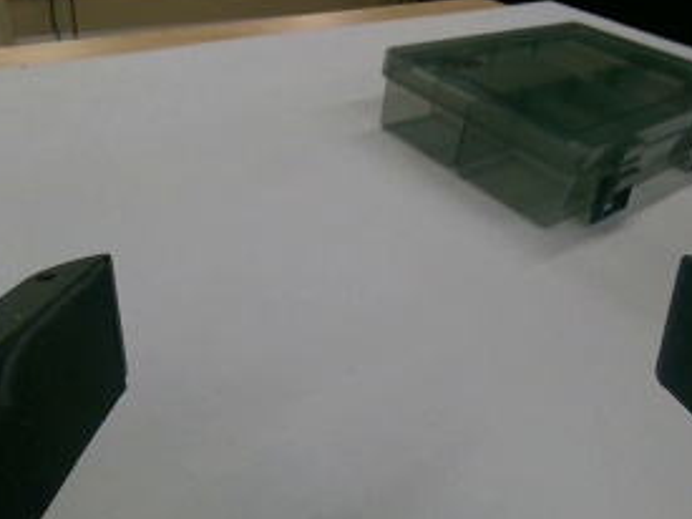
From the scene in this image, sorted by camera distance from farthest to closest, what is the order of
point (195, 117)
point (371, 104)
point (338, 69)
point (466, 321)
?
point (338, 69) > point (371, 104) > point (195, 117) > point (466, 321)

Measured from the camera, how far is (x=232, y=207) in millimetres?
255

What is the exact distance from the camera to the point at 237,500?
147 millimetres

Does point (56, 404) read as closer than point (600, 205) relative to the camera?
Yes

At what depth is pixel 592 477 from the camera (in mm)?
167

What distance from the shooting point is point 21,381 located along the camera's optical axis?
64 millimetres

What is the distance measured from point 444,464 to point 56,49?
441mm

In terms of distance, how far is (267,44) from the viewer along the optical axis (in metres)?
0.44

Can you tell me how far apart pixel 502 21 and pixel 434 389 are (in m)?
0.51

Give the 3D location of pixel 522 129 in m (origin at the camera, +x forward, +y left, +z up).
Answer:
(0.260, -0.083, 0.061)

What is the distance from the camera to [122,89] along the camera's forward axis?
13.41 inches

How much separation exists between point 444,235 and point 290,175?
0.281 ft

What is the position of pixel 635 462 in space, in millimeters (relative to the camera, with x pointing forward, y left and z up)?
(173, -91, -64)

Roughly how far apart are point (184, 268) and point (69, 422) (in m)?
0.15

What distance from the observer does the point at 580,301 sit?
0.23m

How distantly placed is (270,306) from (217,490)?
7.5 cm

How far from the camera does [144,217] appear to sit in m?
0.24

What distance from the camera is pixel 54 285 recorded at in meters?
0.08

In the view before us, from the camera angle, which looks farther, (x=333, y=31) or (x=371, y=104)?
(x=333, y=31)

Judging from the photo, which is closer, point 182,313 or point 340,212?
point 182,313

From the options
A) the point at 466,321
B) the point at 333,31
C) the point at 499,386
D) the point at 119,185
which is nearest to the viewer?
the point at 499,386

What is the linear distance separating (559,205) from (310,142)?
0.14m

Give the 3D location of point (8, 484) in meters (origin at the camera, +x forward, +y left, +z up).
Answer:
(0.062, 0.039, -0.026)
